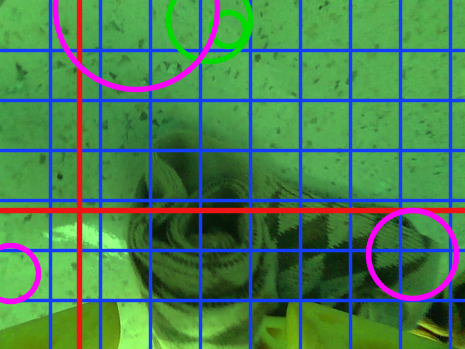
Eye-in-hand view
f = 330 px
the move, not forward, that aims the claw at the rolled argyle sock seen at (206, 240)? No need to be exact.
0 cm right and 2 cm up
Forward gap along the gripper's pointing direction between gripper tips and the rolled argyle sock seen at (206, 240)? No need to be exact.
1 cm
